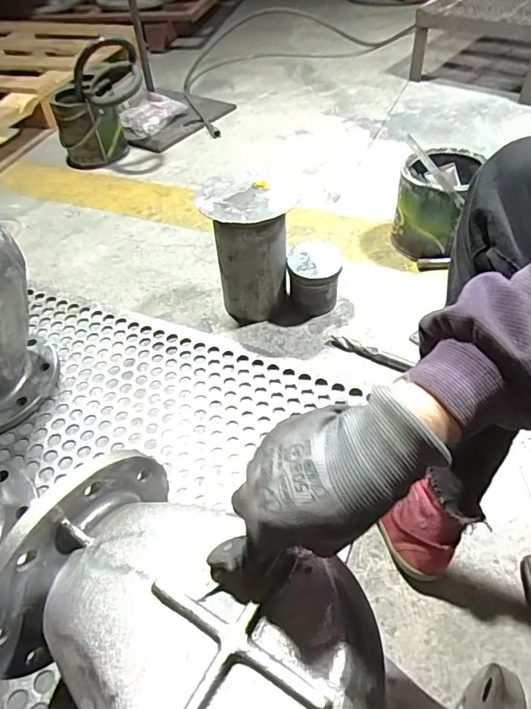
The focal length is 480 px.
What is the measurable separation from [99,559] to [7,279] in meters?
0.43

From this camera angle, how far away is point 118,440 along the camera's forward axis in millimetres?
694

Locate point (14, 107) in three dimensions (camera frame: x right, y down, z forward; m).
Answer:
(-0.655, -0.644, 1.262)

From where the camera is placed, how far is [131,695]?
11.70 inches

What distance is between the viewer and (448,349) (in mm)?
287

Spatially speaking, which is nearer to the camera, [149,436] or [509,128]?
[149,436]

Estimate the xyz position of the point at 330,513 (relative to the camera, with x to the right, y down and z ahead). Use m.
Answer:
(0.036, 0.087, 0.265)

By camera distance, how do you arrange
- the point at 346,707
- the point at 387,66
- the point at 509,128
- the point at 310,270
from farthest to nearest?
the point at 387,66 > the point at 509,128 > the point at 310,270 > the point at 346,707

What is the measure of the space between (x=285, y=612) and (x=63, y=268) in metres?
0.85

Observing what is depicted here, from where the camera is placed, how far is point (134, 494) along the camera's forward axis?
474 millimetres

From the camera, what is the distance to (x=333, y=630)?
0.32m

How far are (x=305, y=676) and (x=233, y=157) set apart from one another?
1.16 m

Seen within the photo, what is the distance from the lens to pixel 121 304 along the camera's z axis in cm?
88.8

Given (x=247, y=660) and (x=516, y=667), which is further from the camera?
(x=516, y=667)

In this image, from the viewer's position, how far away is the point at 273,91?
1.54 m

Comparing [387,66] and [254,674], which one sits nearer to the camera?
[254,674]

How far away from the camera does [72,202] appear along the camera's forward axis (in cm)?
114.1

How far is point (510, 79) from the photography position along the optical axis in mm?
1441

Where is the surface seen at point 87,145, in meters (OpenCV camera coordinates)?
(-0.442, -0.519, 1.202)

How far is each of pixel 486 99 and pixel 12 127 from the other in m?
1.33

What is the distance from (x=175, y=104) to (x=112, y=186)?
405mm

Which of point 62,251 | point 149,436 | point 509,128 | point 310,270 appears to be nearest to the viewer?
point 149,436

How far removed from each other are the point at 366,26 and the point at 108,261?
1496mm
